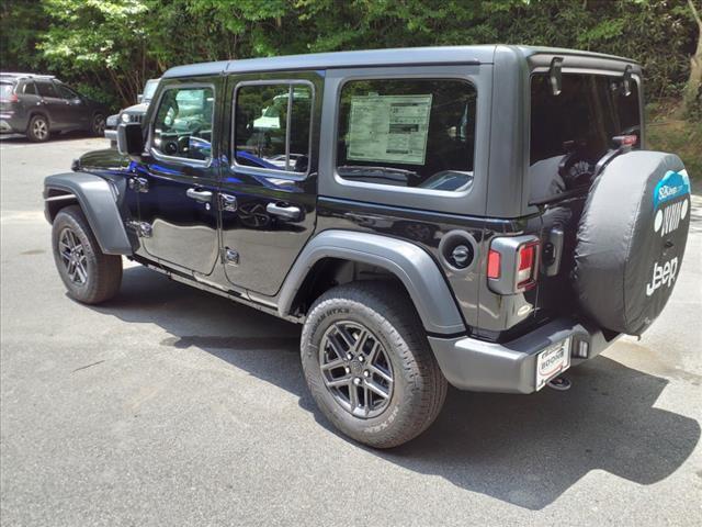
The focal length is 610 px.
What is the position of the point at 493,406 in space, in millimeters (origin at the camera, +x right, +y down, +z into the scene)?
(797, 803, 3426)

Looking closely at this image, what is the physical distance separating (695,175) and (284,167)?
872 centimetres

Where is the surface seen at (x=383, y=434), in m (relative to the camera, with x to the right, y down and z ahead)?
(0.15, 0.82, 2.92)

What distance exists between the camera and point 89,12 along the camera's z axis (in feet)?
57.7

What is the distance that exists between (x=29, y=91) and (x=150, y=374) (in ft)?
50.5

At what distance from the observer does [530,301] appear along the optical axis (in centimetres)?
262

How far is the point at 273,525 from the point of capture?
2504mm

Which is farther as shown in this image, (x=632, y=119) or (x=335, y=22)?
(x=335, y=22)

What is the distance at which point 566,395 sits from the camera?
3520mm

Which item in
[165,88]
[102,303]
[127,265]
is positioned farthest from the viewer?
[127,265]

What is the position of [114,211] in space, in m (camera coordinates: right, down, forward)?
(-1.78, -0.39, 4.59)

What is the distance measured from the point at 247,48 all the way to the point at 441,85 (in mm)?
13765

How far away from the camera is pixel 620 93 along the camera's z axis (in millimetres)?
3250

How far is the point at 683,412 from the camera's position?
3305mm

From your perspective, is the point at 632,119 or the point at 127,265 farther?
the point at 127,265

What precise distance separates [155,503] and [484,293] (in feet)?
5.53

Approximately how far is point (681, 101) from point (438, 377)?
34.0ft

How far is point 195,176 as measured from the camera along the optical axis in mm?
3848

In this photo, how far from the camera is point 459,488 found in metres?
2.71

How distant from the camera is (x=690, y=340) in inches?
166

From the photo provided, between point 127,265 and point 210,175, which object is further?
point 127,265

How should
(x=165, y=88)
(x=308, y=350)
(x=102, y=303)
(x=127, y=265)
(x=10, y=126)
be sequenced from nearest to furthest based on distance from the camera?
(x=308, y=350), (x=165, y=88), (x=102, y=303), (x=127, y=265), (x=10, y=126)

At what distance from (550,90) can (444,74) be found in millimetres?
469
